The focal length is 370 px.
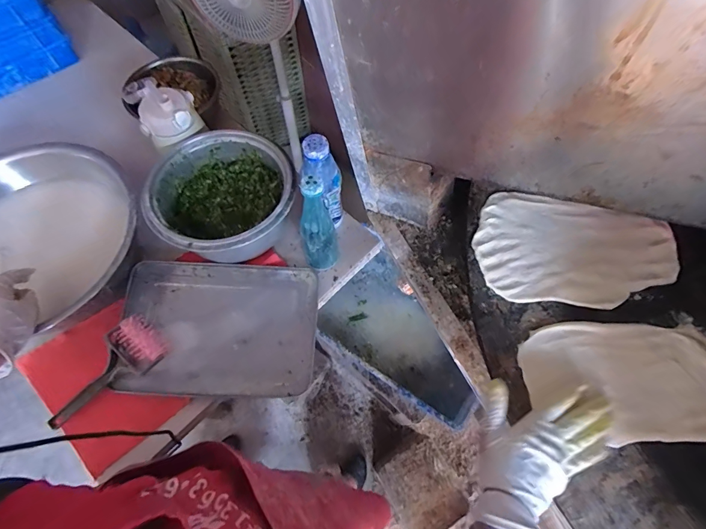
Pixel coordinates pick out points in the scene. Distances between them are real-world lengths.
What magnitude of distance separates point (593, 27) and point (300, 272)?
21.56 inches

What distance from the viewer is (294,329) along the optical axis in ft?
2.127

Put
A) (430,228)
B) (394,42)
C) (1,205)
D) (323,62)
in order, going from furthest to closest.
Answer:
(1,205), (430,228), (323,62), (394,42)

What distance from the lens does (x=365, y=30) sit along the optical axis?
0.318m

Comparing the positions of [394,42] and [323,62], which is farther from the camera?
[323,62]

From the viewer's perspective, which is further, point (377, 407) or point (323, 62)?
point (377, 407)

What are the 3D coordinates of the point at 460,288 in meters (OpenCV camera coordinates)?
(0.171, 0.039, 0.589)

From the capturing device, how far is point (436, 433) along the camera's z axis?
1279mm

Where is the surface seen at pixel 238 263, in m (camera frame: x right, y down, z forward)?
(-0.217, -0.002, 0.701)

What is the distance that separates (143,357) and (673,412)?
0.732 meters

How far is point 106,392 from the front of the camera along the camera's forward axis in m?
0.608

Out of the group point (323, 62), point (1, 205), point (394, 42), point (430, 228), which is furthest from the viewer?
point (1, 205)

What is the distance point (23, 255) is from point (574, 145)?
913 mm

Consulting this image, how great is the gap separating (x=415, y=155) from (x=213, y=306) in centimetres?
44.2

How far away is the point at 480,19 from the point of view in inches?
10.95

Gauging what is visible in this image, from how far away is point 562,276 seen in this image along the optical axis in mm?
496

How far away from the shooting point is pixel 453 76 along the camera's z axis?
1.099 feet

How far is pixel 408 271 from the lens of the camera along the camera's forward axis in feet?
2.006

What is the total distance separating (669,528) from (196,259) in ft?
2.496

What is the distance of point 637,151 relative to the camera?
332 mm

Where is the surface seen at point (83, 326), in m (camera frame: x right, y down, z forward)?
(-0.489, 0.112, 0.674)

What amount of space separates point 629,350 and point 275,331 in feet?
1.686
